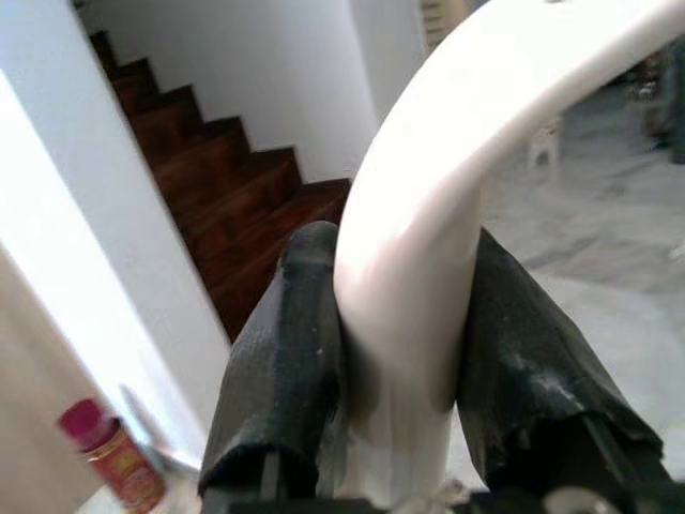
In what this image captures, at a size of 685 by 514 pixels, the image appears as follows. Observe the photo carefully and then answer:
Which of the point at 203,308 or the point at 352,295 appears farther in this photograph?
the point at 203,308

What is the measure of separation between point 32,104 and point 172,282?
1.179 ft

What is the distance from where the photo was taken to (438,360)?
6.5cm

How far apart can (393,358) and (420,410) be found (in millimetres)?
14

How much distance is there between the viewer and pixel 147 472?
0.969 m

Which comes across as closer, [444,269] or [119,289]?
[444,269]

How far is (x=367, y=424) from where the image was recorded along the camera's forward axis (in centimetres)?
7.2

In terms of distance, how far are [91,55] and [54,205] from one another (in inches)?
10.57

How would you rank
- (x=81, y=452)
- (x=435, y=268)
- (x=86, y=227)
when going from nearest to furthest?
(x=435, y=268)
(x=86, y=227)
(x=81, y=452)

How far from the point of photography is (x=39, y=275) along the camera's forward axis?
0.931 m

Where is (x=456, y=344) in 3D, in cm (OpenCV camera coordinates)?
(1.7, 1.5, 6.5)

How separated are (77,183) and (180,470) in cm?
73.2

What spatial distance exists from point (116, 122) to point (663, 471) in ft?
2.772

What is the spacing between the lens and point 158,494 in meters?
0.993

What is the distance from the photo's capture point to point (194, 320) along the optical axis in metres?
0.842

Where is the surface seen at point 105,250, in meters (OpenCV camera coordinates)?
(-0.414, 0.002, 0.731)

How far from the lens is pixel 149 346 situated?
813mm

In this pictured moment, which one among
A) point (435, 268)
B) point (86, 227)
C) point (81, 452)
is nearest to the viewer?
point (435, 268)

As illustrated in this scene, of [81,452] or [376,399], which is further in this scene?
[81,452]

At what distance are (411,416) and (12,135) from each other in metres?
0.892

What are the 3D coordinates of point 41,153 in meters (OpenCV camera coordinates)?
(-0.488, -0.153, 0.677)

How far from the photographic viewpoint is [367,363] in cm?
6.5

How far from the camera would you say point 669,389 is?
2.883ft
